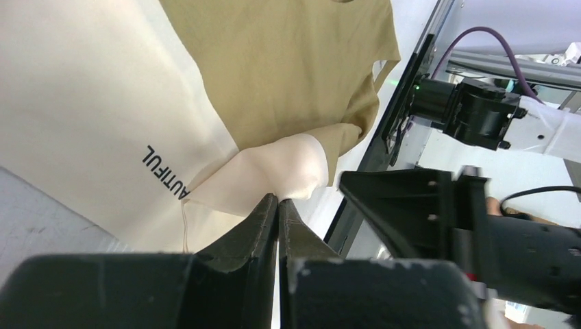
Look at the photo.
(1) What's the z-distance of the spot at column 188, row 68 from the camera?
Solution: 12.6cm
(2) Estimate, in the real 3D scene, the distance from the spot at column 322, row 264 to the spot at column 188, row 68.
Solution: 11.7cm
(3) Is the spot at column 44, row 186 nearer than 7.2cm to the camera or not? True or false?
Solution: False
